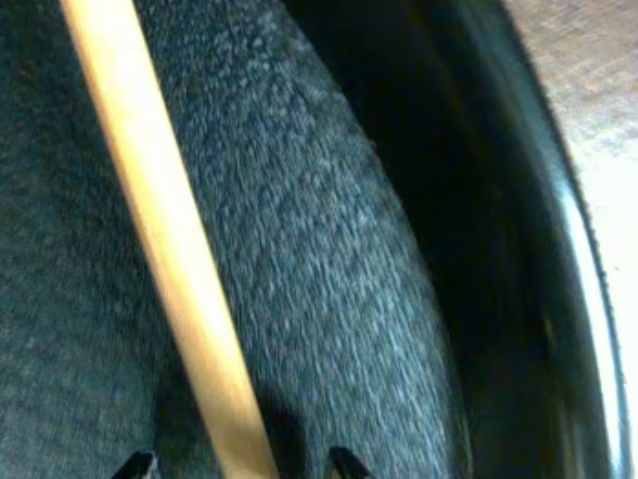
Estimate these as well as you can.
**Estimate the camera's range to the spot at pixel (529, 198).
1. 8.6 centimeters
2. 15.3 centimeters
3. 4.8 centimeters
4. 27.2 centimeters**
1. 8.6 centimeters

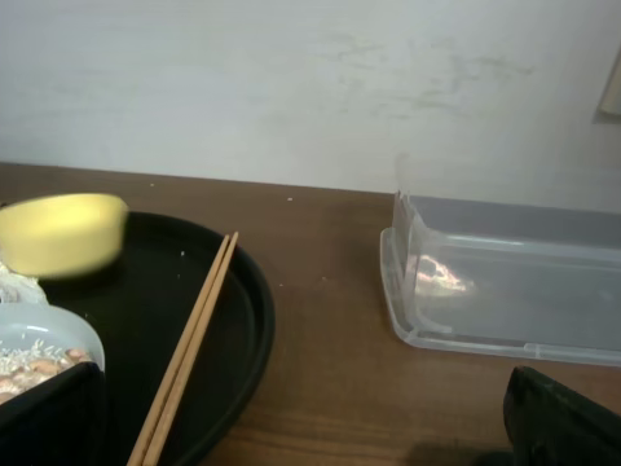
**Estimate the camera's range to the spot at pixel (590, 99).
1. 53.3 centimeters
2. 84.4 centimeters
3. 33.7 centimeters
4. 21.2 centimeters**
1. 53.3 centimeters

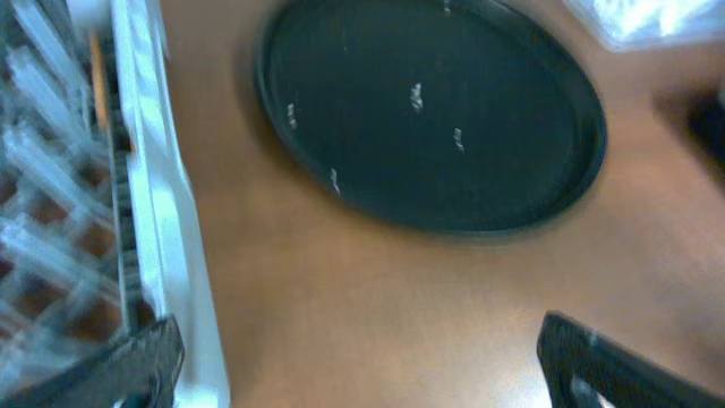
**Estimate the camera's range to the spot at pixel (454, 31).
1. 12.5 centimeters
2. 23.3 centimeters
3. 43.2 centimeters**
3. 43.2 centimeters

